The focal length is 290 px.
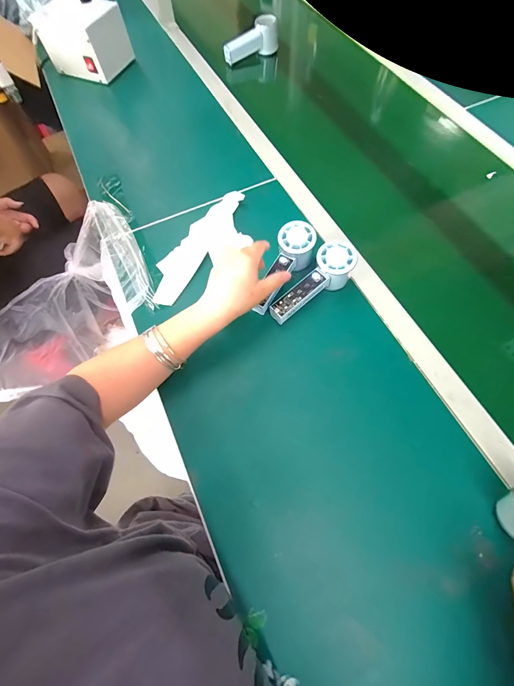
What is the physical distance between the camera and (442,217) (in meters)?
0.523

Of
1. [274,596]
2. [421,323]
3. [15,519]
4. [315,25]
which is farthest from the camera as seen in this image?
[315,25]

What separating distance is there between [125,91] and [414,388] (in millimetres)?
946

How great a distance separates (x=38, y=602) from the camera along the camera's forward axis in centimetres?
15.5

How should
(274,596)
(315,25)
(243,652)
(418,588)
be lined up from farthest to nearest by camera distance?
(315,25) → (274,596) → (418,588) → (243,652)

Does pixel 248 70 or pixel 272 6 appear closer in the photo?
pixel 248 70

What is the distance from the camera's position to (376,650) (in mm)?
359

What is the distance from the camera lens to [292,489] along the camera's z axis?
458mm

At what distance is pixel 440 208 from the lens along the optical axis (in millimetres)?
528

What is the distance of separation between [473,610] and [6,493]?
1.525 feet

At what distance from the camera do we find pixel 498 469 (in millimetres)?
356

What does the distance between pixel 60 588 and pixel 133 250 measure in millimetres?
472

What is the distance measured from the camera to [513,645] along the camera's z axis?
29.9 centimetres

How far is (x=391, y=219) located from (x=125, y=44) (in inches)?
30.48

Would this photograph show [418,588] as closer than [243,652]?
No

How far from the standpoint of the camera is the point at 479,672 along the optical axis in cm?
29.9

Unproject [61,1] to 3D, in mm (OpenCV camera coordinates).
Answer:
(-455, -791, 667)

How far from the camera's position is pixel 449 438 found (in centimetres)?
39.4

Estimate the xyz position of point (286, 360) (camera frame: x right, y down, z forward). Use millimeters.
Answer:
(48, 28, 464)

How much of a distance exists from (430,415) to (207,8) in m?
2.433

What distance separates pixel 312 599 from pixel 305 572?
0.030 meters

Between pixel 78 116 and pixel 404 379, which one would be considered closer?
pixel 404 379

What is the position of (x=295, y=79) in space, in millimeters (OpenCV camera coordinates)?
(143, -989, 1082)
